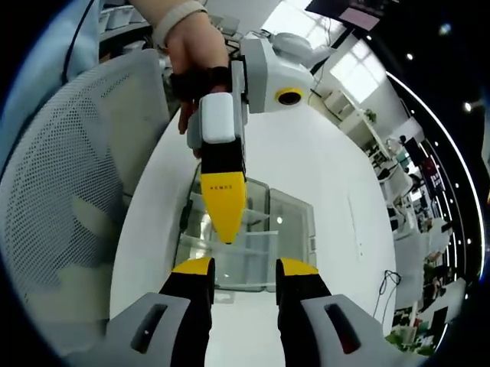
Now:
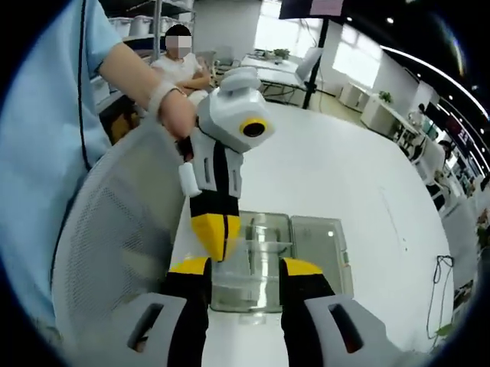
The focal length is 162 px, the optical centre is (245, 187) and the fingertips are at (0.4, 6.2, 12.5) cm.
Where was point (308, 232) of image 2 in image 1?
[283, 209]
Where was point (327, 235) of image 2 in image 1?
[298, 217]
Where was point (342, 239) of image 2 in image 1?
[312, 226]
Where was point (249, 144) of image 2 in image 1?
[265, 108]
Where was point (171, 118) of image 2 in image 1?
[195, 40]
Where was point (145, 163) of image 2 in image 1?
[127, 95]
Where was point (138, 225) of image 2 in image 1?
[97, 164]
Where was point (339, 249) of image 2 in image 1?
[307, 234]
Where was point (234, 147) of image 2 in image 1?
[252, 104]
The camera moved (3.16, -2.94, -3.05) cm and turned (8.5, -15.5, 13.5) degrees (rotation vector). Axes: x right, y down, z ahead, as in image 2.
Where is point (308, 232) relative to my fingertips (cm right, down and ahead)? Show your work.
Match in image 1: (283, 209)
Lens distortion: too large to triangulate
Depth ≈ 26.5 cm
Right of the camera ≈ 11.1 cm
Down from the camera ≈ 8.1 cm
Offset = (right, down, depth) - fingertips = (11.1, 8.1, 26.5) - (0.4, 6.2, 12.5) = (10.7, 1.9, 14.0) cm
Between the fingers? no
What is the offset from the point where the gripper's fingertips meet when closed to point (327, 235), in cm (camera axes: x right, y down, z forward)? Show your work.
Match in image 1: (298, 217)
Lens distortion: too large to triangulate
Depth ≈ 26.6 cm
Right of the camera ≈ 15.2 cm
Down from the camera ≈ 9.0 cm
Offset = (right, down, depth) - fingertips = (15.2, 9.0, 26.6) - (0.4, 6.2, 12.5) = (14.8, 2.8, 14.1) cm
Between the fingers? no
